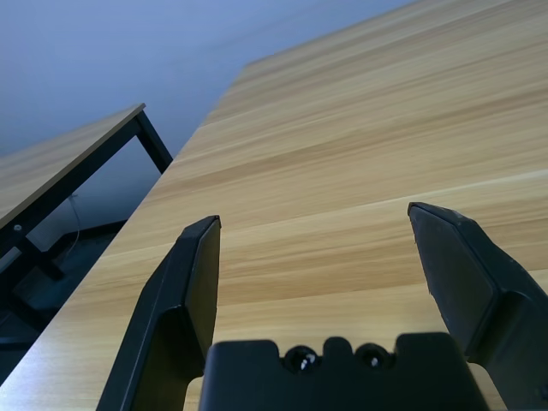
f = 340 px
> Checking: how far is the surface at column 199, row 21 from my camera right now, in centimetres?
around 109.7 centimetres
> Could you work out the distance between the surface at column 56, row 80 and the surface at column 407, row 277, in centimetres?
around 161.4 centimetres
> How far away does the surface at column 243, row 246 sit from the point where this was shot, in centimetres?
around 28.0 centimetres
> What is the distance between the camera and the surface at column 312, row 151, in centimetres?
around 37.1 centimetres
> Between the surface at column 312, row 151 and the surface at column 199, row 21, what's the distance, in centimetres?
around 95.6 centimetres
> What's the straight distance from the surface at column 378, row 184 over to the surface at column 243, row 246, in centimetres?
around 12.2 centimetres
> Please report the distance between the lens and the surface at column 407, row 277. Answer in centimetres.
around 19.5 centimetres
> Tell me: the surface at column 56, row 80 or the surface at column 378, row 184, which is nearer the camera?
the surface at column 378, row 184
